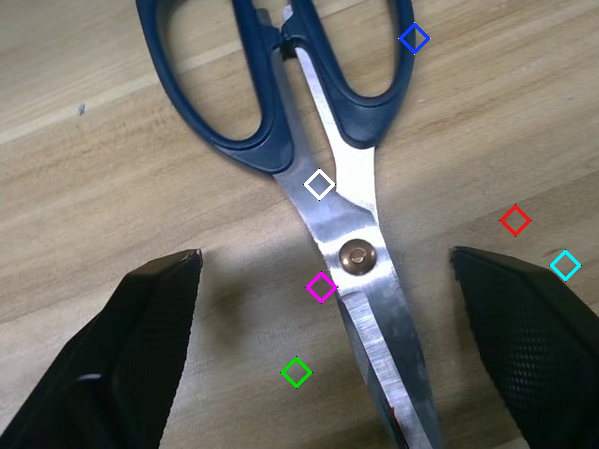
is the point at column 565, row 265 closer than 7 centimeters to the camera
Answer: no
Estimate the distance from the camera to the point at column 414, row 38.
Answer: 10.9 centimeters
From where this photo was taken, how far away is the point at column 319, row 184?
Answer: 10.5 centimeters
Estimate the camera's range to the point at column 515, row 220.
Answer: 10.5 centimeters
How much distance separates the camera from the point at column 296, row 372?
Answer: 10.3 centimeters
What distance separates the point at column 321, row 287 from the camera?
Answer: 10.6 centimeters
